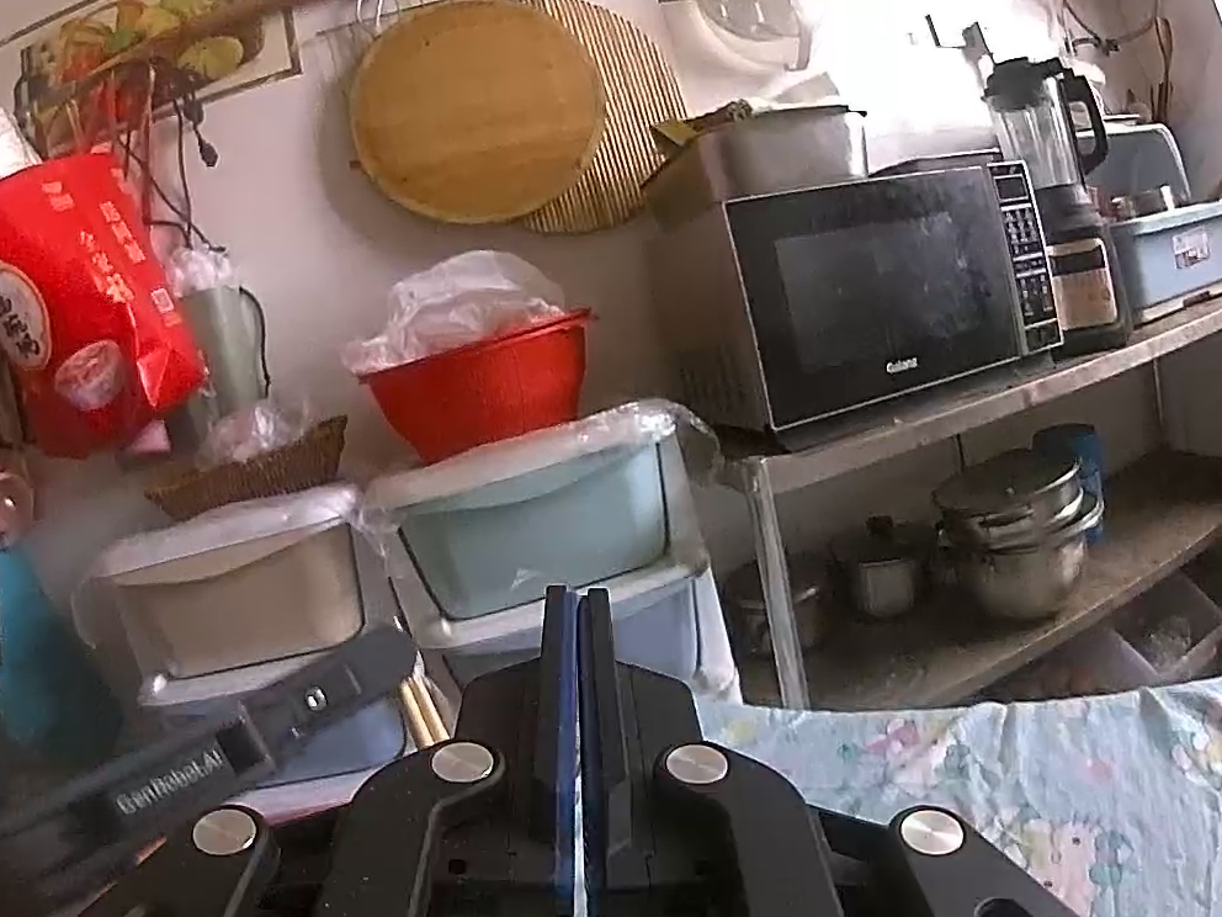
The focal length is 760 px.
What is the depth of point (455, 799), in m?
0.07
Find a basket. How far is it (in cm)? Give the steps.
Position in the image: (508, 386)
Endpoints: (388, 422), (585, 362)
Size in pixels = sqrt((585 - 388)^2 + (422 - 362)^2) = 206 px
True size ≈ 23.4 cm
Depth = focal length * true size / size in pixels = 760 * 23.4 / 206 = 86.3 cm
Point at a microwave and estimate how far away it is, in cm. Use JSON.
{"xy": [823, 302], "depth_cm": 79.6}
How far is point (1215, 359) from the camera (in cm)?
111.8
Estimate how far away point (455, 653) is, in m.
0.77
